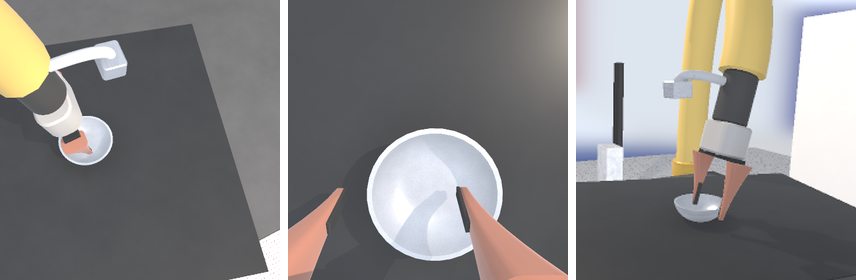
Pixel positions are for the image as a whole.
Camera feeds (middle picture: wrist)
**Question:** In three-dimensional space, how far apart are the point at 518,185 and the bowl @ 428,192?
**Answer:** about 62 mm

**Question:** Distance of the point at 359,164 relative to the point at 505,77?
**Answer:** about 116 mm

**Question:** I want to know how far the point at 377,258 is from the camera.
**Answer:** about 190 mm

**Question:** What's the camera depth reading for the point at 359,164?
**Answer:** about 184 mm

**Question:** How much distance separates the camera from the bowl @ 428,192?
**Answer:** about 182 mm

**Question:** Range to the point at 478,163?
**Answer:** about 170 mm

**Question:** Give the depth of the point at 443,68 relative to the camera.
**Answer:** about 179 mm

